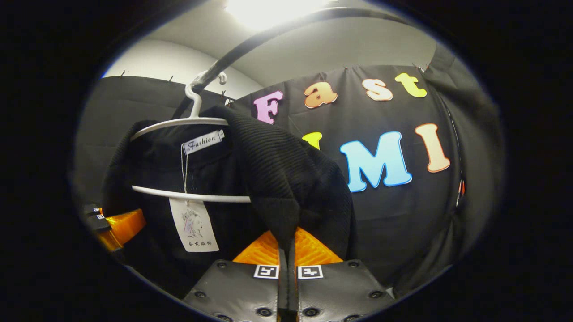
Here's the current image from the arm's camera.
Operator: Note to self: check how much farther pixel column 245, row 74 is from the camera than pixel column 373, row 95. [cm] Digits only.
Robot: 152.4
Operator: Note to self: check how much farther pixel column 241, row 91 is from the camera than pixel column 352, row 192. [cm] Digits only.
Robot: 160.1
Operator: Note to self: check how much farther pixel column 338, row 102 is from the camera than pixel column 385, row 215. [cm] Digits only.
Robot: 29.2
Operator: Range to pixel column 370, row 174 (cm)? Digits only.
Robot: 62.3
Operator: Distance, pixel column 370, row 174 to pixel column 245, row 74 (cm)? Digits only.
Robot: 290.2
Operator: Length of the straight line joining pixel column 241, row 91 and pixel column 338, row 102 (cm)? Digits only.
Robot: 215.3
